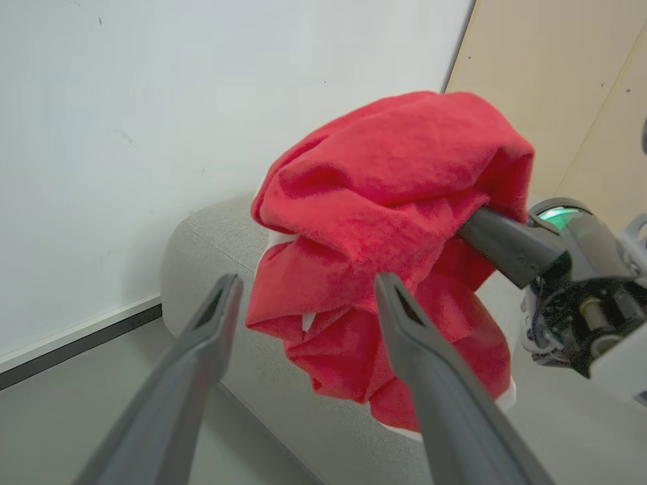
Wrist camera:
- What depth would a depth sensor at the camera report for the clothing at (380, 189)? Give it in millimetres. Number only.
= 129
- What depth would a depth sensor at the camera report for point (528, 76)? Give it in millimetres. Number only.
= 1249
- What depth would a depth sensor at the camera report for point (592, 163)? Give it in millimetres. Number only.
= 1119
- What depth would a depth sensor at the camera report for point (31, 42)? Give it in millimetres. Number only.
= 404
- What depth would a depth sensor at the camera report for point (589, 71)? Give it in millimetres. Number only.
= 1125
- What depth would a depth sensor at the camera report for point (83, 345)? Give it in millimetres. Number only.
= 642
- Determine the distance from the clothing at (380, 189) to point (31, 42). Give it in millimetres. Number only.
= 552
